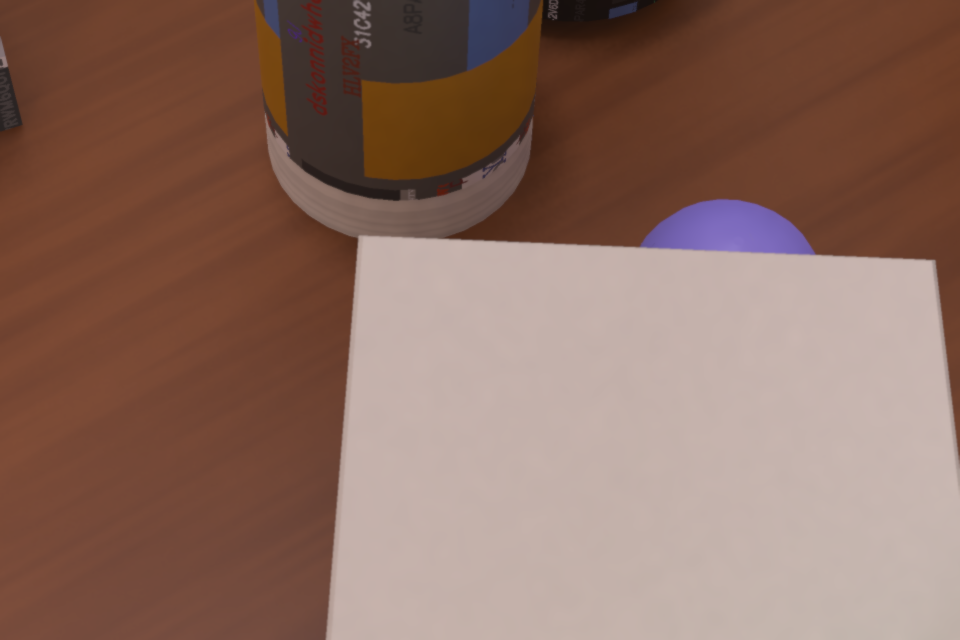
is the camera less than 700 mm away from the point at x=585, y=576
Yes

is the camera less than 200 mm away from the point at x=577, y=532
No

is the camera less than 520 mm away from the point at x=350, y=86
Yes

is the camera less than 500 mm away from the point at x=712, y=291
Yes

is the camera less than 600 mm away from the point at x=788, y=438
Yes

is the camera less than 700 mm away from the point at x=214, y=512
Yes

